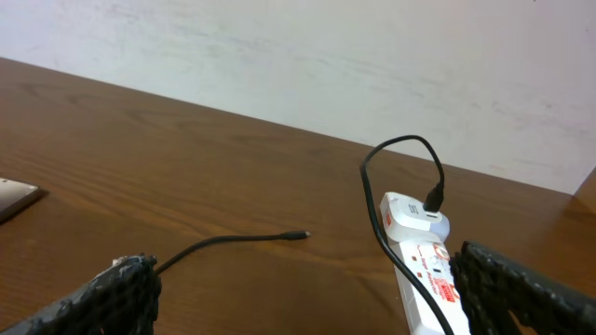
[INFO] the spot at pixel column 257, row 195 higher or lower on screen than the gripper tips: higher
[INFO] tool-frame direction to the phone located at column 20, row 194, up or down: down
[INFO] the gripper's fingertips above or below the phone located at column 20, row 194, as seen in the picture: below
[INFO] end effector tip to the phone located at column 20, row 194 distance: 355 millimeters
